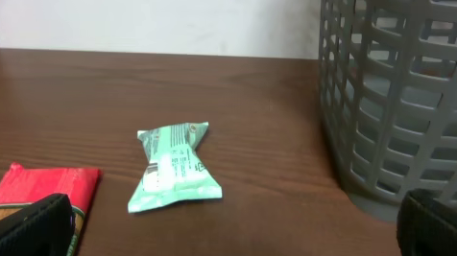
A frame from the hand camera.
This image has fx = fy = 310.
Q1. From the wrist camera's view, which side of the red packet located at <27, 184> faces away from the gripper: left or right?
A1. left

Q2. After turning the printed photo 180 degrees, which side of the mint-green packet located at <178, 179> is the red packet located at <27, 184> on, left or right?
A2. right

